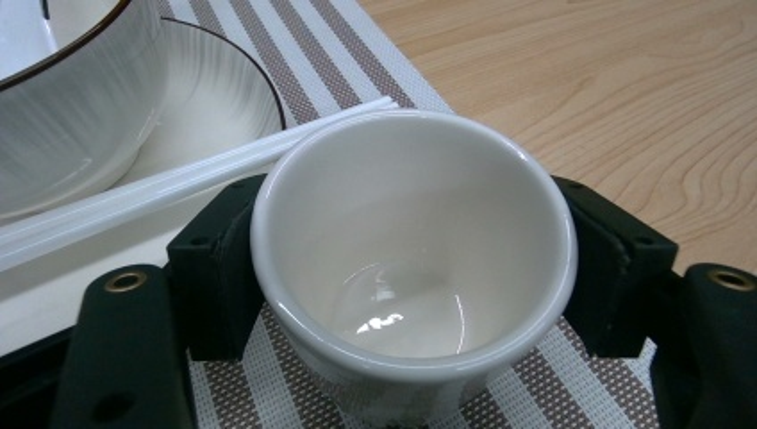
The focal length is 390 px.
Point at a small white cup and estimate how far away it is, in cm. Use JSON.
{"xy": [413, 236], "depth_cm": 12.4}
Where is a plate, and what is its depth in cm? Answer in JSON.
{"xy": [222, 111], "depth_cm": 17.4}
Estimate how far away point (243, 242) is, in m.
0.083
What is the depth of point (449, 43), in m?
0.225
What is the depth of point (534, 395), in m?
0.124
